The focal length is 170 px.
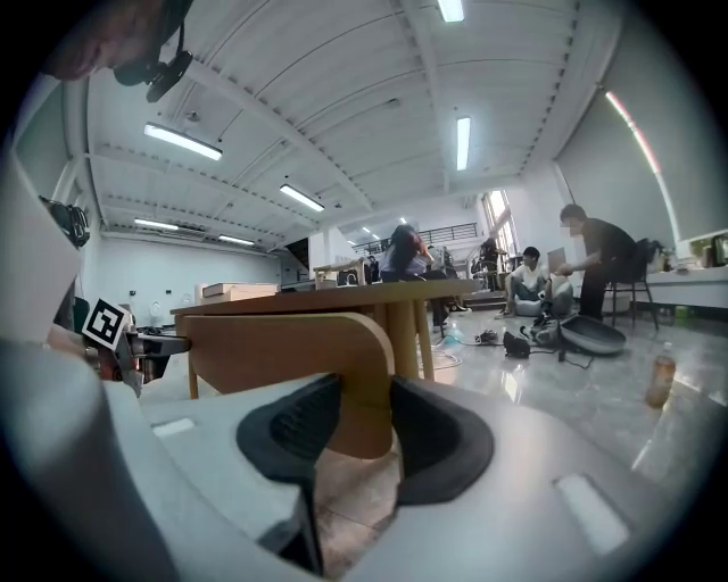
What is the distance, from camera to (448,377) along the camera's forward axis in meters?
0.778

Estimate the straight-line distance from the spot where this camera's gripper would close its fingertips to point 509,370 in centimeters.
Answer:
103.5

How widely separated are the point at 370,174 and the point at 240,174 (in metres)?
2.547

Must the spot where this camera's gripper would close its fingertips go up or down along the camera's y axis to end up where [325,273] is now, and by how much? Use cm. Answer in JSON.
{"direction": "up", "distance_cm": 16.7}

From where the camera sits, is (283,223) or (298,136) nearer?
(298,136)

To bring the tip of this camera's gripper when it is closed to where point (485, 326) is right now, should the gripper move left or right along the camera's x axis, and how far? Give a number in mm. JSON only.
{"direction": "right", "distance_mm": 1344}

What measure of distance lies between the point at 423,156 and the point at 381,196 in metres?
1.520

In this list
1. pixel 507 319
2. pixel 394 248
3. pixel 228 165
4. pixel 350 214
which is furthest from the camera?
pixel 350 214

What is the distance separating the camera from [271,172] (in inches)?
103.24

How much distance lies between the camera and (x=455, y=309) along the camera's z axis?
173.0 centimetres

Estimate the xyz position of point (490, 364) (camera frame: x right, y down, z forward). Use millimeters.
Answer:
(728, 431, 824)

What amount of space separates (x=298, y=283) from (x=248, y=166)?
2365 mm

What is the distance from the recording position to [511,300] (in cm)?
197.4

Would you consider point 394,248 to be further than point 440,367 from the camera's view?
Yes

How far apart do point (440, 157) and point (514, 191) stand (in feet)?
7.139

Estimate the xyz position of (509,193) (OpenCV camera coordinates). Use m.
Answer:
(3.509, -2.357, 3.146)

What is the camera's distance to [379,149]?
245.9 centimetres

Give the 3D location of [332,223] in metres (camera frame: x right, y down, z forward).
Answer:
(-0.967, -1.990, 4.885)

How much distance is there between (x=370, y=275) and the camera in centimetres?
519.2

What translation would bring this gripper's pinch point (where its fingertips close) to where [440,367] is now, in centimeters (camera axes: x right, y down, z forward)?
(44.9, 40.2, 80.5)

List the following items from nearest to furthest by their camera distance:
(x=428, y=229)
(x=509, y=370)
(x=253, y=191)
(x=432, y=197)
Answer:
(x=509, y=370) < (x=253, y=191) < (x=432, y=197) < (x=428, y=229)

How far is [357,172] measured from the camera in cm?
302.7

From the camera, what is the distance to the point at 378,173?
3.123 meters

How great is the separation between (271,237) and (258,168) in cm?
307.3

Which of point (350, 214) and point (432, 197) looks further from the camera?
point (350, 214)

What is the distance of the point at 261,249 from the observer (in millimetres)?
5408

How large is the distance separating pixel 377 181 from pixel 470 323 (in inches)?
130.81
